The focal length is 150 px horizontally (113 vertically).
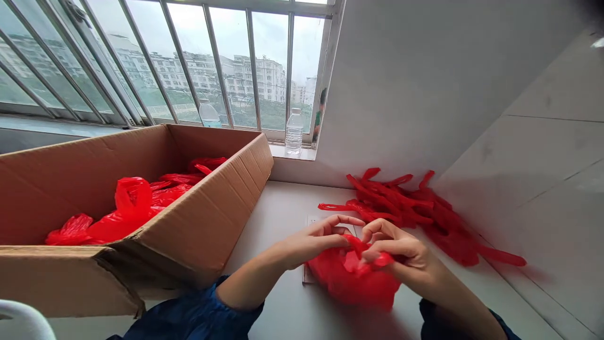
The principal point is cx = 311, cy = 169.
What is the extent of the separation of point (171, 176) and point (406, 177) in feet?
2.745

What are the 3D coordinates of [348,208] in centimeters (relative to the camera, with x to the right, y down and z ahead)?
(12.1, 16.9, 48.8)

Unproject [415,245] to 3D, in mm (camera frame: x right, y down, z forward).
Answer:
(127, 122, 181)

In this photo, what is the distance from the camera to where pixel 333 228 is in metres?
0.250

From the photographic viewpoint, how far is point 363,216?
44.5 centimetres

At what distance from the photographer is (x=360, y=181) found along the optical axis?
0.622 meters

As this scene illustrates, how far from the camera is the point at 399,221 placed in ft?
1.567

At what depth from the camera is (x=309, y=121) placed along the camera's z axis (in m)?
0.733

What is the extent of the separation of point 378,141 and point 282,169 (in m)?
0.424

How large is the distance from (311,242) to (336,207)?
0.312 metres

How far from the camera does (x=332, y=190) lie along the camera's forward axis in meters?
0.635

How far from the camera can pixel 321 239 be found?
20.2 cm

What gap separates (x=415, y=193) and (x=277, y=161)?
598 millimetres

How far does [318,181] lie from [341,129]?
0.304 m

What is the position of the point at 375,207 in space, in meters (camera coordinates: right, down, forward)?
(0.232, 0.181, 0.544)

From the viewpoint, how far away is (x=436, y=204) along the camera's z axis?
1.703ft

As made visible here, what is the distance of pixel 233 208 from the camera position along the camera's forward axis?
26.8 centimetres
